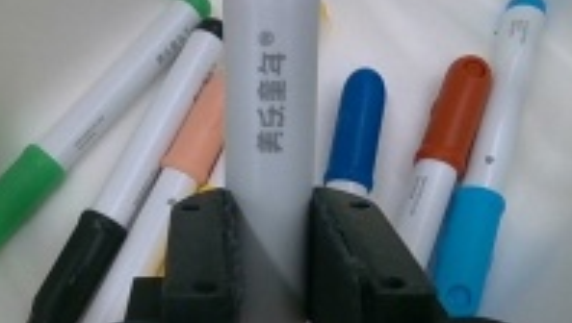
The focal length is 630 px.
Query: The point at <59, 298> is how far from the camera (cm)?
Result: Approx. 19.7 centimeters.
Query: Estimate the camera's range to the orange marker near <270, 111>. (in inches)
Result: Approx. 3.9 inches.
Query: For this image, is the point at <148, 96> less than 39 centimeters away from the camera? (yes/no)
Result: Yes.
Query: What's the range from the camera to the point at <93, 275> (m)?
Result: Approx. 0.203 meters.
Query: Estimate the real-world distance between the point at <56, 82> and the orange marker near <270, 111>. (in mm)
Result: Approx. 153 millimeters.
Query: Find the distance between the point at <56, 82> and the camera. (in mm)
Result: Approx. 227 millimeters.
